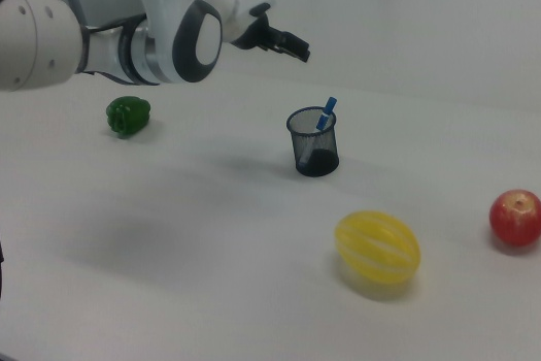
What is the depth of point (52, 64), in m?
0.656
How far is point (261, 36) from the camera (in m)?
0.999
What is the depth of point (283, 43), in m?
1.003
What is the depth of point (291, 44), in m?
1.012
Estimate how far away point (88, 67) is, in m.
0.844
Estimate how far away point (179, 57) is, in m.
0.832
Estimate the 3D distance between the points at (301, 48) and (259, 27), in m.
0.089
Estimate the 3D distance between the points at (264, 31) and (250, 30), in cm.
3.0
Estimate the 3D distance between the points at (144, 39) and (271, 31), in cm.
23.4
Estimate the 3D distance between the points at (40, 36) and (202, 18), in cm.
25.3
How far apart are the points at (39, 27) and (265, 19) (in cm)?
42.7
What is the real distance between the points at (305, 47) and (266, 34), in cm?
7.4
